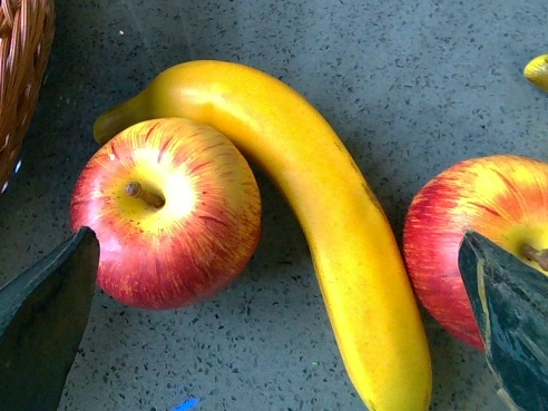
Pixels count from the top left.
From the jaws, how far left or right is the basket apple @ (166, 194) in centimetres? Roughly is fine. Spell it out. Answer: three centimetres to the left
Question for the scene: gripper goes 4 centimetres ahead in its facing direction — is the banana @ (268, 120) still beyond it? Yes or no? Answer: yes
In gripper-forward terms, how far away is the basket apple @ (166, 194) from the tips in centimetres? Roughly is fine. Spell it out. Answer: five centimetres
